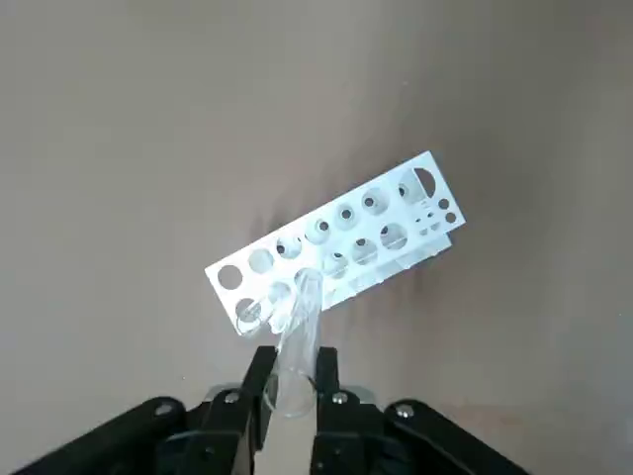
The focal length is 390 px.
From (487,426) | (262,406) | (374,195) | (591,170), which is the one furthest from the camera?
(487,426)

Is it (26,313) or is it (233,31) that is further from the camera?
(26,313)

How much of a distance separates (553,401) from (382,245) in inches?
11.41

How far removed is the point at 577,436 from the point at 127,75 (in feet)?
2.13

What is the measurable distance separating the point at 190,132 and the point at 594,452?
0.58 metres

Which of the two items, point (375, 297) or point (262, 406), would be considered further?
point (375, 297)

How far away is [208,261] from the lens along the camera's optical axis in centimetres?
43.9

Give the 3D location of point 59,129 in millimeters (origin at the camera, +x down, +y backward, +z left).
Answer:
(-131, -438, 297)

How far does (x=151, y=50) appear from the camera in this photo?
422 mm

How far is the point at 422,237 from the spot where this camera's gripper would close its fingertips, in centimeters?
20.2

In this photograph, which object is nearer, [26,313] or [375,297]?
[375,297]

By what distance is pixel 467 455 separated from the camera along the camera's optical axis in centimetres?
8.5

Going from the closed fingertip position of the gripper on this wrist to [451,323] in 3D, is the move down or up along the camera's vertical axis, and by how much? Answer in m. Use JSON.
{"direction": "down", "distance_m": 0.038}

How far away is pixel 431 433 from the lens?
9.2 centimetres

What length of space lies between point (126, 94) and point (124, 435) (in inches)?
17.05

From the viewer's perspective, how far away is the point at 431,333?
429mm

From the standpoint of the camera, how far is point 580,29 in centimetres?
38.7

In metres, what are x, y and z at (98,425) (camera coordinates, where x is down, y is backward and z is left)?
(0.225, -0.469, 0.271)

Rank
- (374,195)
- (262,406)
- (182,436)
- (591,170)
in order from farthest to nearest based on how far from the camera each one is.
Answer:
(591,170)
(374,195)
(262,406)
(182,436)

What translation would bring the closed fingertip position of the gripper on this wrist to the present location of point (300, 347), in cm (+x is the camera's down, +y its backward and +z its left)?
(-0.8, 0.1, -0.1)

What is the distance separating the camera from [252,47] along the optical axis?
16.27 inches

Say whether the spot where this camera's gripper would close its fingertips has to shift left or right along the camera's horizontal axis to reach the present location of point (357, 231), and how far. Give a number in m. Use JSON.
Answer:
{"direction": "right", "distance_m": 0.042}

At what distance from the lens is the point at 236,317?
13.62 inches

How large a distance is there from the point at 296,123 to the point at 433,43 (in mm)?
166

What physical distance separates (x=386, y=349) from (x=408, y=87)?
0.29 meters

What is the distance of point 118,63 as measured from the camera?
426 mm

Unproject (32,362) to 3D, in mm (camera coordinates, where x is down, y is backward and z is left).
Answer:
(147, -468, 352)
